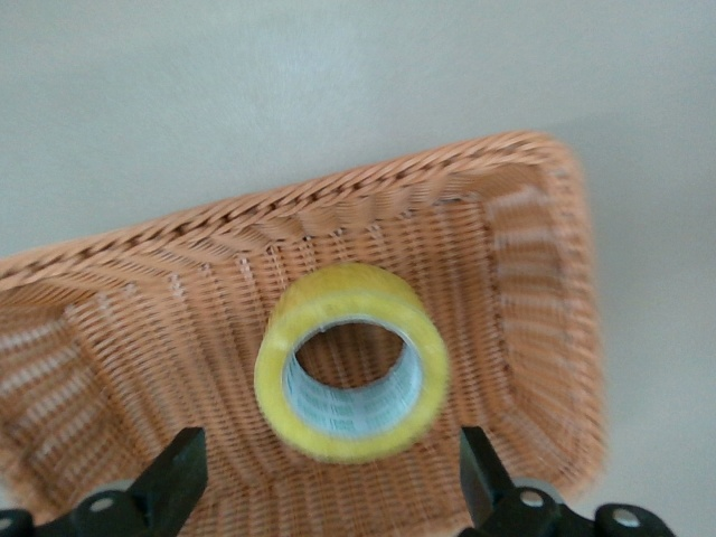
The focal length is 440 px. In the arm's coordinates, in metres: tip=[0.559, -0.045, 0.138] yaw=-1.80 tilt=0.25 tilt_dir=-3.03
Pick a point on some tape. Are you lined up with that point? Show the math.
Tape: at (369, 422)
Where the gripper would land: (328, 302)
Gap right in the image: about 0.022 m
Gap up in the image: about -0.061 m
Image right, in the arm's axes = (cos(yaw), sin(yaw)) = (cos(-1.80), sin(-1.80)) = (-0.227, -0.974)
Image up, in the arm's axes = (-sin(yaw), cos(yaw)) = (0.974, -0.227)
Move = gap right * image right + gap up * image up = 0.022 * (-0.227, -0.974) + (-0.061) * (0.974, -0.227) = (-0.064, -0.008) m
Goal = tip + move = (0.559, -0.045) + (-0.064, -0.008) = (0.495, -0.053) m
Length of the move = sqrt((-0.064)^2 + (-0.008)^2) = 0.064 m
Lined up (within 0.02 m)? 0.064 >= 0.02, so no
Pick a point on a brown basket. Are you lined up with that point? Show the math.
Brown basket: at (132, 327)
Where the gripper would land: (328, 302)
Gap right in the image: about -0.126 m
Gap up in the image: about -0.007 m
Image right, in the arm's axes = (cos(yaw), sin(yaw)) = (cos(-1.80), sin(-1.80)) = (-0.227, -0.974)
Image up, in the arm's axes = (-sin(yaw), cos(yaw)) = (0.974, -0.227)
Move = gap right * image right + gap up * image up = -0.126 * (-0.227, -0.974) + (-0.007) * (0.974, -0.227) = (0.022, 0.124) m
Goal = tip + move = (0.559, -0.045) + (0.022, 0.124) = (0.581, 0.079) m
Length of the move = sqrt(0.022^2 + 0.124^2) = 0.126 m
Lined up (within 0.02 m)? 0.126 >= 0.02, so no
